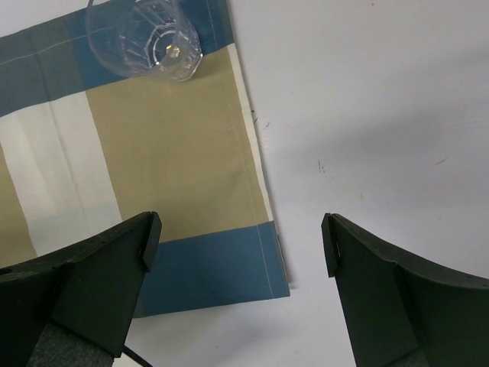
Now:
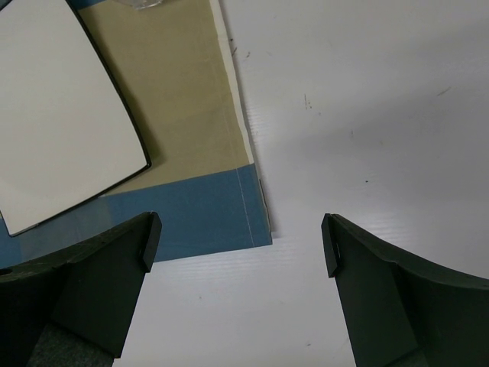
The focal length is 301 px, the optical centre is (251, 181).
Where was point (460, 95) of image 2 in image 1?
[457, 163]
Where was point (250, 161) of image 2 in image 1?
[270, 219]
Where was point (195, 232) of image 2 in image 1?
[217, 284]
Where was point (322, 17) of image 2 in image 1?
[334, 95]
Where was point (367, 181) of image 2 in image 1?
hidden
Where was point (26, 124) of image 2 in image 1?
[60, 181]
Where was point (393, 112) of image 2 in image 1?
[399, 176]
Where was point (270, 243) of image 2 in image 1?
[288, 294]
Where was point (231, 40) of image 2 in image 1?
[252, 111]
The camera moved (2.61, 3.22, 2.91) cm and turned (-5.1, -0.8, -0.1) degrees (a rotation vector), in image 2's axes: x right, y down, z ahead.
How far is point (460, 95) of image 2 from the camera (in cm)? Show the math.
Match in image 1: (457, 163)
Lens distortion: small
Without the rotation = (457, 163) rotated by (5.1, 0.8, 0.1) degrees = (465, 136)
Parallax in y = 136 − 95 = 41 px
Pixels from centre = 136 − 181 = -45 px
Depth = (focal length × move down − pixels from centre × move ahead) ÷ parallax = (301 × 3.22 − (-45) × 2.91) ÷ 41 = (969.22 − (-130.95)) ÷ 41 = 1100.17 ÷ 41 = 26.8 cm
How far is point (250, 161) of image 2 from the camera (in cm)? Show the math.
Match in image 1: (270, 219)
Lens distortion: small
Without the rotation = (270, 219) rotated by (5.1, 0.8, 0.1) degrees = (274, 192)
Parallax in y = 192 − 161 = 31 px
Pixels from centre = 192 − 181 = 11 px
Depth = (focal length × move down − pixels from centre × move ahead) ÷ parallax = (301 × 3.22 − 11 × 2.91) ÷ 31 = (969.22 − 32.01) ÷ 31 = 937.21 ÷ 31 = 30.2 cm
